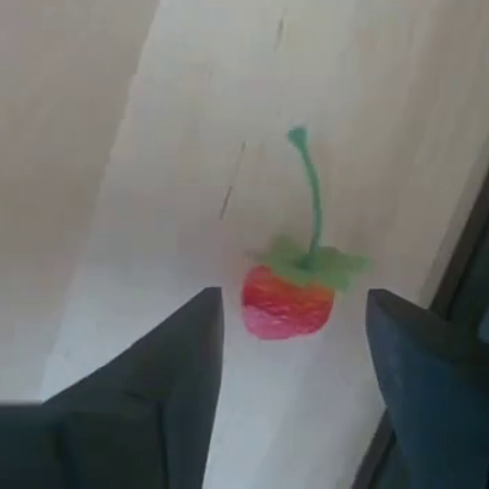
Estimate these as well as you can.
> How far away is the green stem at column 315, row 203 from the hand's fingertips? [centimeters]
Roughly 3.4 centimeters
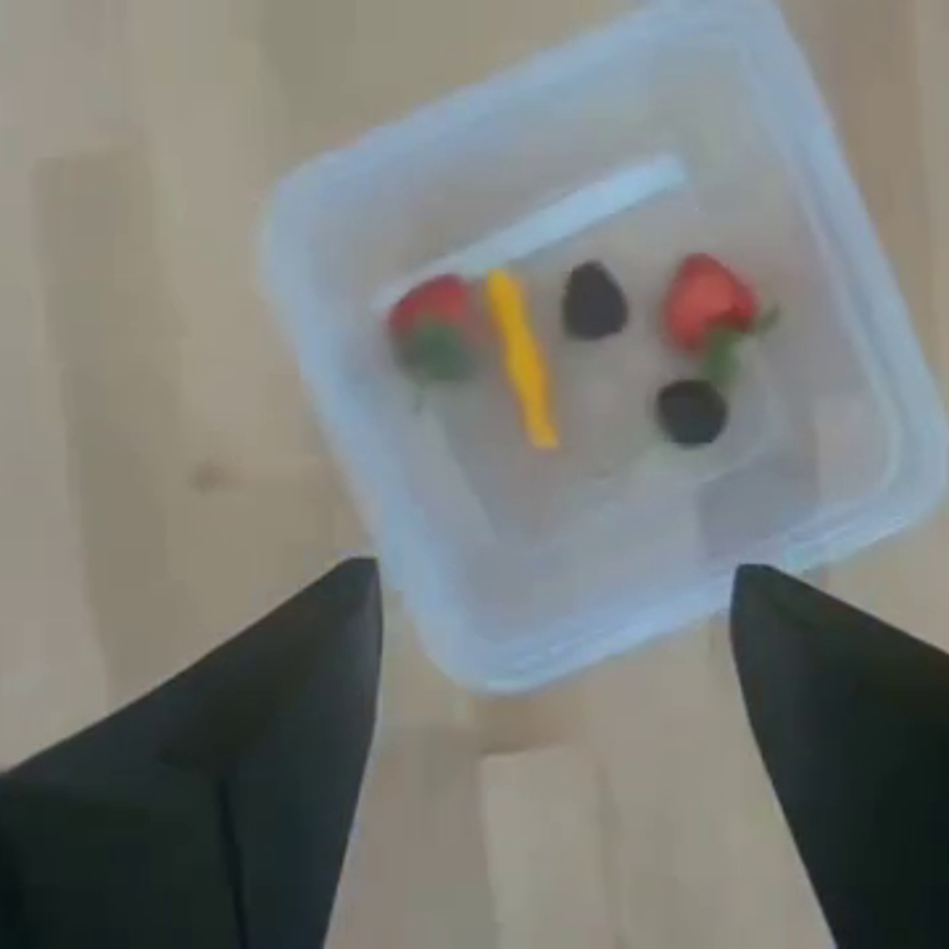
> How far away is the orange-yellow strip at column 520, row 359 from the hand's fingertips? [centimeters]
Roughly 22.4 centimeters
